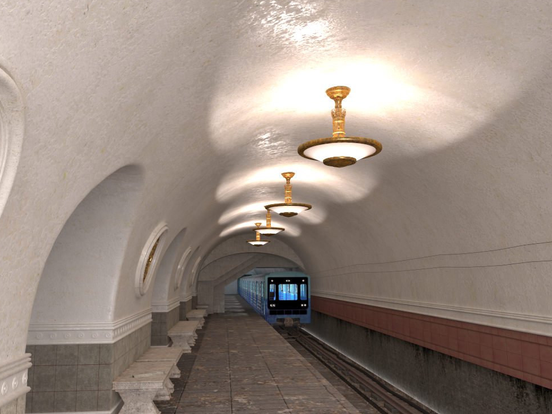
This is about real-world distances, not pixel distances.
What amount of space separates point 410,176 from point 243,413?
4631mm

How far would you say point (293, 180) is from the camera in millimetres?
11672

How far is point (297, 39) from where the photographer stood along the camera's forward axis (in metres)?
4.58

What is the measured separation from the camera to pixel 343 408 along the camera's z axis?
22.2 feet

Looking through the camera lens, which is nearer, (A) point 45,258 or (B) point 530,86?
(A) point 45,258

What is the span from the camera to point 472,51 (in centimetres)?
478

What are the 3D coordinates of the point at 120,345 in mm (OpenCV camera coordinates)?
(-2042, 1826, 6577)

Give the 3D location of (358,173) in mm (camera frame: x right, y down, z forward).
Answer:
(1608, -653, 9745)

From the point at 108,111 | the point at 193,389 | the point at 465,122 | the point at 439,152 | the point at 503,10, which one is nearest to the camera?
the point at 108,111

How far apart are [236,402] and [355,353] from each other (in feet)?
33.4

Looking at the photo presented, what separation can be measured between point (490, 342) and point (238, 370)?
15.0 feet

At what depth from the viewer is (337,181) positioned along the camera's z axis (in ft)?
35.7

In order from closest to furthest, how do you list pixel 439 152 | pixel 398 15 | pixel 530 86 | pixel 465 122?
1. pixel 398 15
2. pixel 530 86
3. pixel 465 122
4. pixel 439 152

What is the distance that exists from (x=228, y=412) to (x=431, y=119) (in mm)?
4638

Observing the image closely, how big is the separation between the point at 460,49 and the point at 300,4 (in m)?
1.78

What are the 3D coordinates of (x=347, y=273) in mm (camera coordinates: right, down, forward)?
(2405, 2235, 16855)

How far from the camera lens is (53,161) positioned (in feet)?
10.2

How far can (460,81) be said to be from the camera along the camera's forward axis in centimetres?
535

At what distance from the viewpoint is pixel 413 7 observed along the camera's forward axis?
4270 mm

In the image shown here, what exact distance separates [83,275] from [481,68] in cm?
504

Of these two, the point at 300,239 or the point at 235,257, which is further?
the point at 235,257

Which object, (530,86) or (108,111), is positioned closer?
(108,111)

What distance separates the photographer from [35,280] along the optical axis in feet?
11.3
